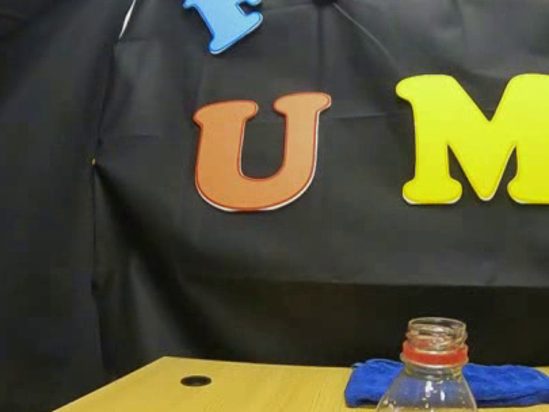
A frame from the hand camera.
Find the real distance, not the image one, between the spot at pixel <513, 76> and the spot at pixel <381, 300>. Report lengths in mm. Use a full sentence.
The spot at pixel <513, 76> and the spot at pixel <381, 300> sit about 562 millimetres from each other.
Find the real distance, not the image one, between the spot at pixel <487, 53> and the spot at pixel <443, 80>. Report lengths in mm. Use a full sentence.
The spot at pixel <487, 53> and the spot at pixel <443, 80> sit about 127 millimetres from each other.
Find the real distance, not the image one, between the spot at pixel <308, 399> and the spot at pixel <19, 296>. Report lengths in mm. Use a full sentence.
The spot at pixel <308, 399> and the spot at pixel <19, 296> sit about 581 millimetres from each other.
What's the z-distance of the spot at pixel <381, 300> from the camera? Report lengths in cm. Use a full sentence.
The camera is separated from the spot at pixel <381, 300> by 72.8 centimetres.
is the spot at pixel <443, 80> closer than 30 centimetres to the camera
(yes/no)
No
